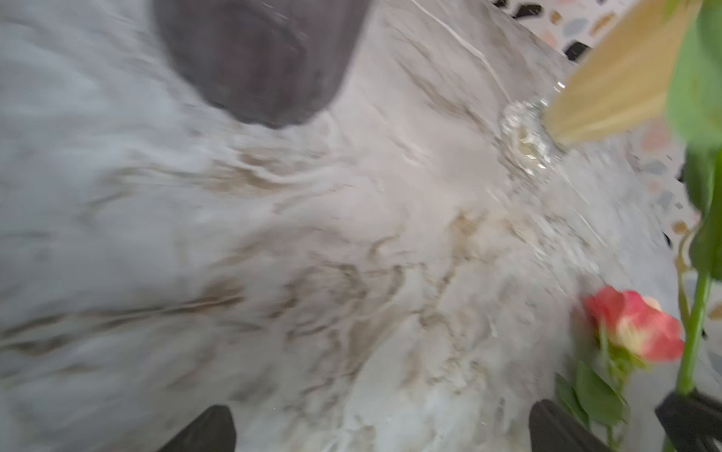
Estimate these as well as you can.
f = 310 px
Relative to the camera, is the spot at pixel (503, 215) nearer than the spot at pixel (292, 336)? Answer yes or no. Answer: No.
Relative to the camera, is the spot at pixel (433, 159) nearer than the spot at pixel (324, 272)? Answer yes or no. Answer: No.
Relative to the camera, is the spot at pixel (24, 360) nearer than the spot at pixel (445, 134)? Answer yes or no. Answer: Yes.
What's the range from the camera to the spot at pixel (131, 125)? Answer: About 15.7cm.
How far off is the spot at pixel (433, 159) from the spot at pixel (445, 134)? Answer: About 3.5cm.
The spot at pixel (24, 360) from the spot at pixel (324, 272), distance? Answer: About 11.7cm.
